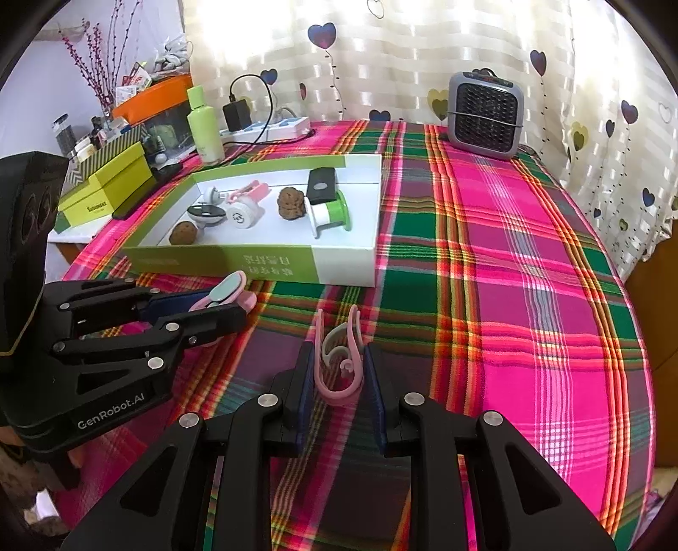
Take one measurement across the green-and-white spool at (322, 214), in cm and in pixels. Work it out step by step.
Actual span ≈ 3.0 cm
Edge pixels: (309, 218), (347, 209)
Span in pixels = √((347 - 309)² + (218 - 209)²) = 39 px
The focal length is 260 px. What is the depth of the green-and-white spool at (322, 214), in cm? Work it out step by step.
Depth = focal length × actual span / span in pixels = 260 × 3.0 / 39 = 20.0 cm
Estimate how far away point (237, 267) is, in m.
0.18
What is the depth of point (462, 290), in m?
0.17
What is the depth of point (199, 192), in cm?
30.3
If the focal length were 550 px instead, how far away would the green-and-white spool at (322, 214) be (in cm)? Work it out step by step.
Depth = focal length × actual span / span in pixels = 550 × 3.0 / 39 = 42.3 cm
